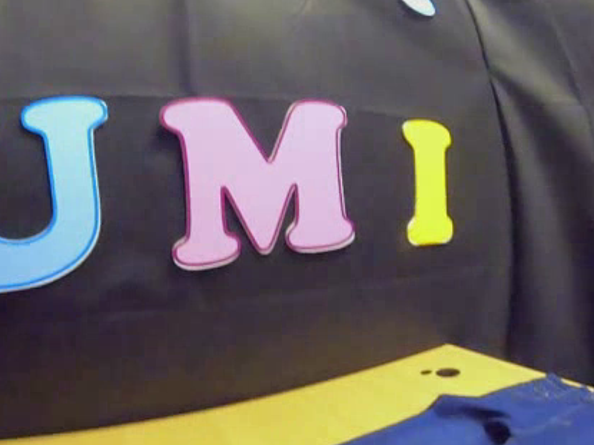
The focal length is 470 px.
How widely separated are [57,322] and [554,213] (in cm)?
117.7

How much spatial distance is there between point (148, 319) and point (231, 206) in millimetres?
217

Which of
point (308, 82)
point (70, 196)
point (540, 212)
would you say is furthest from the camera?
point (540, 212)

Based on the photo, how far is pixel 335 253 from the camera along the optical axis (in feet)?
2.450

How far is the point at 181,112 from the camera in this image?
1.978ft

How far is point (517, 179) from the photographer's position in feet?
3.333

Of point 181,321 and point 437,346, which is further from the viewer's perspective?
point 437,346

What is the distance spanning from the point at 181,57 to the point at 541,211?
936 millimetres

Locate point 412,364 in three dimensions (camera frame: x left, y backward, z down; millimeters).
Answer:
(-259, -907, 322)

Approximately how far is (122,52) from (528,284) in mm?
1026

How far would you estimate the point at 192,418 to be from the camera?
2.256ft

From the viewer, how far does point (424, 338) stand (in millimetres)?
856

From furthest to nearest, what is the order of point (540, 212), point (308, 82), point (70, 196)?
point (540, 212), point (308, 82), point (70, 196)

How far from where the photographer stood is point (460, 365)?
0.914 meters

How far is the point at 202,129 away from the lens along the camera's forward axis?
621 millimetres

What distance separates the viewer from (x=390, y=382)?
0.853 m

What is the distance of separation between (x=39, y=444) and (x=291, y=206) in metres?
0.592

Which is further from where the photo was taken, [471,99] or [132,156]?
[471,99]

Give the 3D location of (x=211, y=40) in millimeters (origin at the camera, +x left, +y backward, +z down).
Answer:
(109, -633, -313)

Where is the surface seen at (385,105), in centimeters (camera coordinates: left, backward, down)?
(-16.8, -79.5, -23.8)

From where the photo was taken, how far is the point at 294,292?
709 millimetres

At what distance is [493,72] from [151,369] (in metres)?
1.053
